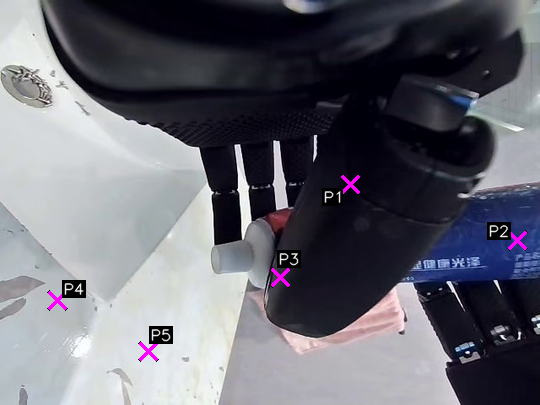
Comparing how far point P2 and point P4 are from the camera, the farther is point P4.
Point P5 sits 10.9 in from the camera.
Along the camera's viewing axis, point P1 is 1.8 in out.
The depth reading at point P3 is 2.8 in.
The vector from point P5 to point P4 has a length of 4.6 in.
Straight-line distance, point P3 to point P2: 3.3 in.
